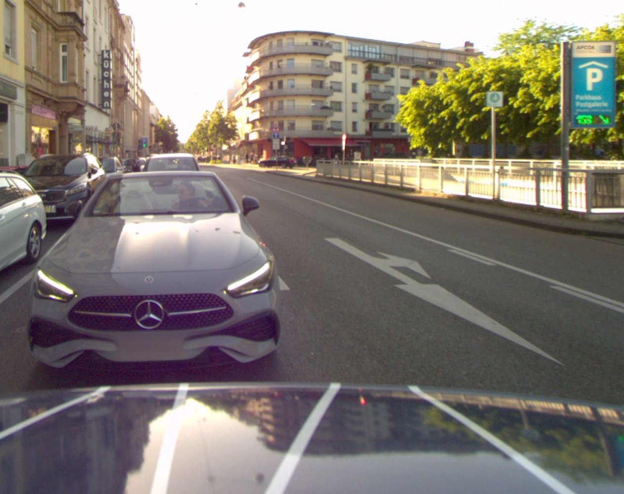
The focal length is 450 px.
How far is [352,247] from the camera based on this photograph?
842cm

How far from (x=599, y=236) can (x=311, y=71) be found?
5387cm

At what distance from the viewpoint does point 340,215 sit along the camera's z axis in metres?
12.7

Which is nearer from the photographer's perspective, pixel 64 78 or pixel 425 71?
pixel 64 78

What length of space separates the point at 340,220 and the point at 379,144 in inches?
2437

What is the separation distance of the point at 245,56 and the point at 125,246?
243ft

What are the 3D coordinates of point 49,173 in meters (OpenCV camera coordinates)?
(-6.54, -1.67, 9.93)

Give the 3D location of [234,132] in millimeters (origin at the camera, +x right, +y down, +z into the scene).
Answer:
(-13518, -19688, 76252)

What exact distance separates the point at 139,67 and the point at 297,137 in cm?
2693

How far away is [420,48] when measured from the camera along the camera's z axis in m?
73.2

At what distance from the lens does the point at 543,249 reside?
9.54 m

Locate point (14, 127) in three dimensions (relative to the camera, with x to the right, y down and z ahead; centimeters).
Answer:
(-1156, -440, 1480)

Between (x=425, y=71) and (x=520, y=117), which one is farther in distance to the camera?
(x=425, y=71)

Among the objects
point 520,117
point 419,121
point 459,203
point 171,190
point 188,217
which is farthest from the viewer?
point 419,121

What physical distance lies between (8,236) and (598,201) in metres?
11.6

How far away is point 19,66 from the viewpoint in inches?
580

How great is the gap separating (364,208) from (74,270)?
11.9 metres

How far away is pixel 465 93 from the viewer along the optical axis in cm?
3219

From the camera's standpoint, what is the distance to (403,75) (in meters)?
72.4

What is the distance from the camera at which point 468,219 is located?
43.7 feet

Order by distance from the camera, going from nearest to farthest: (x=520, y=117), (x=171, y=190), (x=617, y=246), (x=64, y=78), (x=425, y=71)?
1. (x=171, y=190)
2. (x=617, y=246)
3. (x=64, y=78)
4. (x=520, y=117)
5. (x=425, y=71)

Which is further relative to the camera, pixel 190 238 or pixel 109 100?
pixel 109 100

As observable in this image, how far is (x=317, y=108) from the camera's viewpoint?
6047cm
